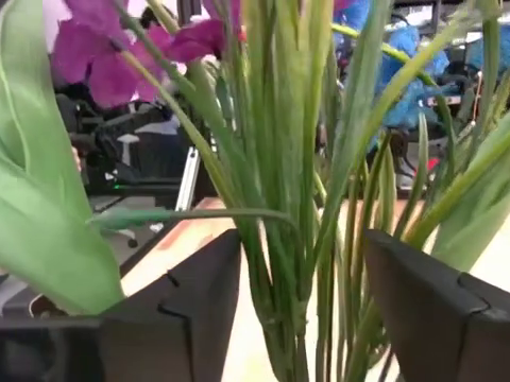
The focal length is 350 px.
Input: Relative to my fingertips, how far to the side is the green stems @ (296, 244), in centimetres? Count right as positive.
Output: -0.5
